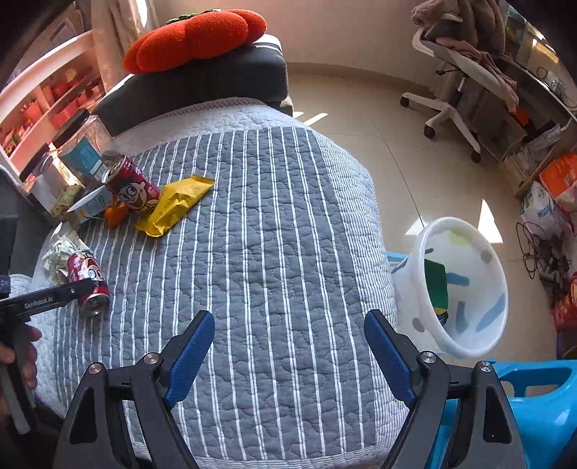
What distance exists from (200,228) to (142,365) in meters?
0.230

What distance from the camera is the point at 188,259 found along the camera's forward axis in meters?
0.254

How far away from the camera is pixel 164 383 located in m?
0.061

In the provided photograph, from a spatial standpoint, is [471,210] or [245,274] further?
[471,210]

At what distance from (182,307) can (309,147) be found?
11.78 inches

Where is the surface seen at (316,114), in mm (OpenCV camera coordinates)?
(120, -623, 851)

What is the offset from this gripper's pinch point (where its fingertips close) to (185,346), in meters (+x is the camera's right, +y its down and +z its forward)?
(-0.045, 0.003, -0.049)

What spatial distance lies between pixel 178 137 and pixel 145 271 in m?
0.263

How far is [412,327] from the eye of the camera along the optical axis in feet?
0.755

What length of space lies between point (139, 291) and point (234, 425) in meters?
0.195

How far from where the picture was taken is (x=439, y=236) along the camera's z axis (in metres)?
0.269

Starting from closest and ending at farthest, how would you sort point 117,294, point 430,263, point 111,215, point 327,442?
point 327,442 < point 117,294 < point 111,215 < point 430,263

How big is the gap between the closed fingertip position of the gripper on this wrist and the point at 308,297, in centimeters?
11.2

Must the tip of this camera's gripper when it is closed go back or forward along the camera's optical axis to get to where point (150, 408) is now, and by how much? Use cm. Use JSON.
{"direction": "back", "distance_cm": 8.3}

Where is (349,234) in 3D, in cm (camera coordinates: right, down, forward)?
(7.4, -2.4, 26.8)

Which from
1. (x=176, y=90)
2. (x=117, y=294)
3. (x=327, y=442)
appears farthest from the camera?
(x=176, y=90)

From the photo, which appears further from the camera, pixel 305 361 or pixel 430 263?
pixel 430 263

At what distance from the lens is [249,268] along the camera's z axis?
0.251 metres

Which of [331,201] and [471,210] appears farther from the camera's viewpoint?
[471,210]

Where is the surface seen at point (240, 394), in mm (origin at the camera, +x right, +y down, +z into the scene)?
(-50, 144, 190)

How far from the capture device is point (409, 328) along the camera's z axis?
9.29 inches

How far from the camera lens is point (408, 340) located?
0.267 feet

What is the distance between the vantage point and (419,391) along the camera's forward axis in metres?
0.056

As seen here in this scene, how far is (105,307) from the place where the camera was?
220 millimetres

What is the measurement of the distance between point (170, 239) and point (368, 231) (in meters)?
0.259

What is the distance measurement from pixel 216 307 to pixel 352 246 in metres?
0.172

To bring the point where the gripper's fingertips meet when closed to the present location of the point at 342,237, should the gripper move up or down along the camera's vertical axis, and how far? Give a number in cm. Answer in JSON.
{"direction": "up", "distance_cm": 5.6}
